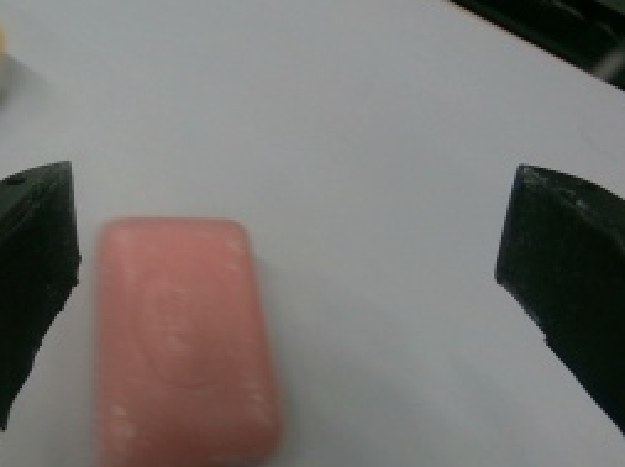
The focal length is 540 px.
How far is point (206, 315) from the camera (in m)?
0.164
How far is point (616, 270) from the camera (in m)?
0.068
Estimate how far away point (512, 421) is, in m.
0.199
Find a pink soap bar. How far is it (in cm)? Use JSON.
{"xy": [188, 413], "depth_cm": 14.5}
